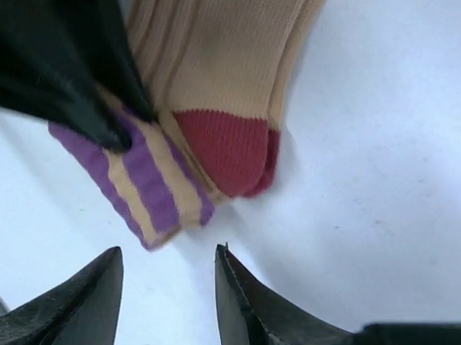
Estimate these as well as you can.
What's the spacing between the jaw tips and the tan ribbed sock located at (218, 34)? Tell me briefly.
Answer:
Around 101 millimetres, I'd say.
